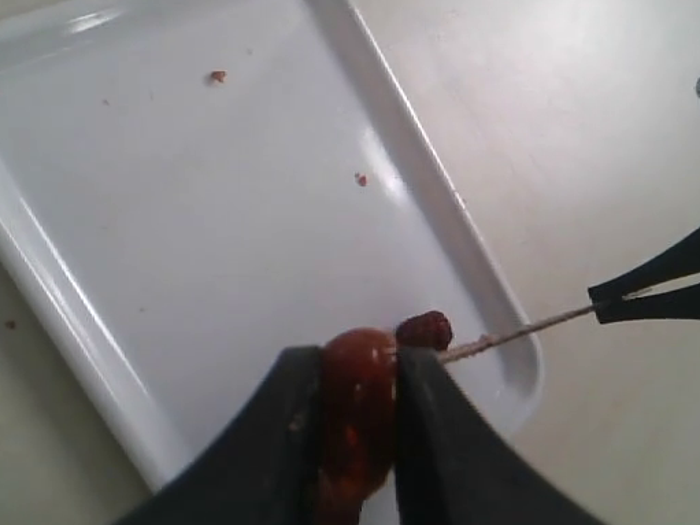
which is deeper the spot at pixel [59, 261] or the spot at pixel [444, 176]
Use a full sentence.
Seen from the camera, of the spot at pixel [59, 261] and the spot at pixel [444, 176] the further one is the spot at pixel [444, 176].

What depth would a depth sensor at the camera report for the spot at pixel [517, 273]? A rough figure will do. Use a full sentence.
The depth of the spot at pixel [517, 273] is 37 cm.

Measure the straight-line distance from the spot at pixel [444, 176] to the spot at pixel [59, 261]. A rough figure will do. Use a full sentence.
Measured in 3D, the distance from the spot at pixel [444, 176] to the spot at pixel [59, 261] is 18 cm.

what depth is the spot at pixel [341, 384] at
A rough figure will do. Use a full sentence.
In this image, the depth of the spot at pixel [341, 384] is roughly 11 cm.

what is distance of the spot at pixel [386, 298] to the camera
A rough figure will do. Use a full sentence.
The picture puts the spot at pixel [386, 298] at a depth of 32 cm.

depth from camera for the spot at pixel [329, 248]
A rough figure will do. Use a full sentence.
The picture puts the spot at pixel [329, 248] at a depth of 30 cm.

